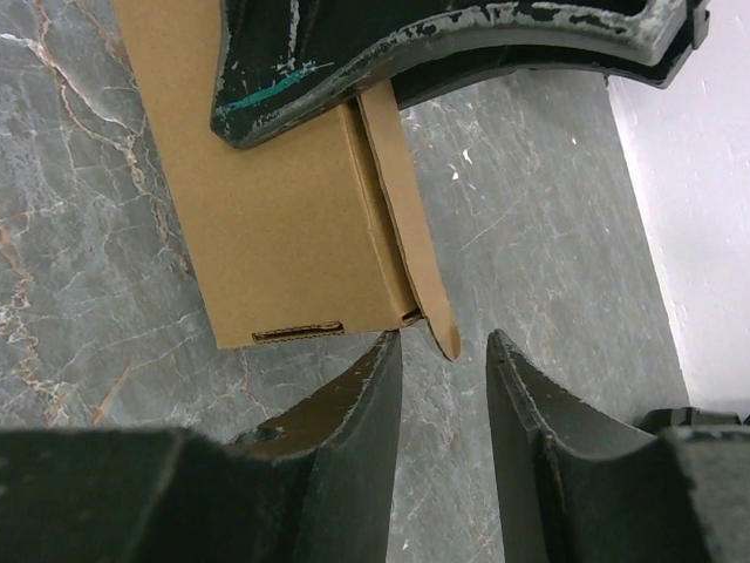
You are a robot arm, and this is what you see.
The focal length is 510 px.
Input: How far is the box near (x=300, y=208) displaced sideways from the gripper fingers? Round it. Spell it out.
Output: Four centimetres left
Input: Along the direction of approach, how far does the narrow cardboard strip near (x=380, y=112) lie ahead of the tips? Round it. Spell it out.
Output: Four centimetres
